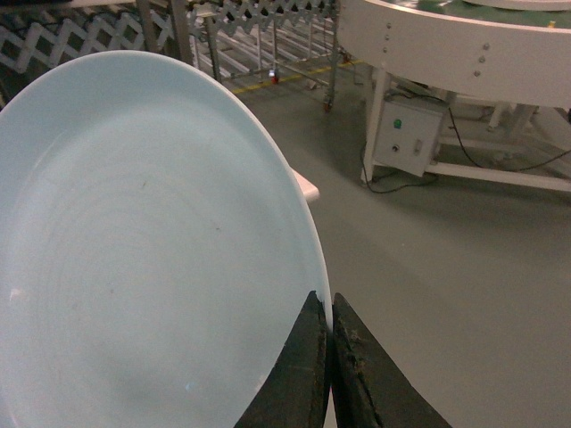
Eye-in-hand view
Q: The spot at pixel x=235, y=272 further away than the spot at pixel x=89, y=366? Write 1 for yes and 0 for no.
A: 0
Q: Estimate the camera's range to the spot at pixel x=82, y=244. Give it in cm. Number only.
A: 14.6
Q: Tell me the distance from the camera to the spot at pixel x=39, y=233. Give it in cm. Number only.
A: 15.0
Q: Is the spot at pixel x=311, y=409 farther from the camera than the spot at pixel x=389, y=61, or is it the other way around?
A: spot at pixel x=389, y=61
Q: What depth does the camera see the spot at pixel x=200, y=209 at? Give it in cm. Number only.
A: 12.9
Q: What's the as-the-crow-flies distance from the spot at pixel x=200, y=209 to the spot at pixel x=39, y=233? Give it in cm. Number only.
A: 7.7
